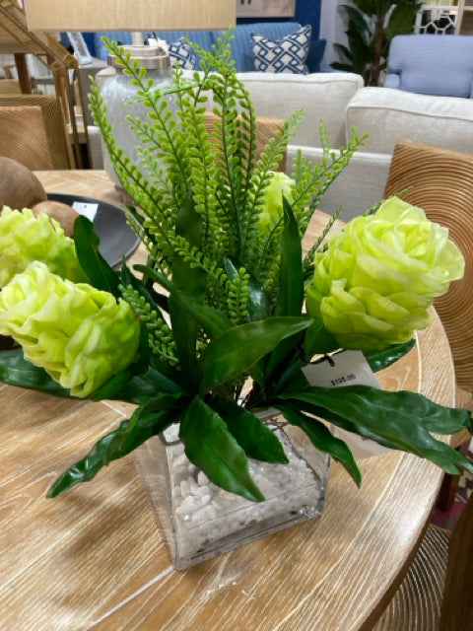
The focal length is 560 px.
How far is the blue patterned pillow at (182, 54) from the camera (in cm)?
393.9
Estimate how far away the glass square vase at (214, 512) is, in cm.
46.5
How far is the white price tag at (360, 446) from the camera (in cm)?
41.7
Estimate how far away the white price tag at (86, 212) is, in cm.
110.5
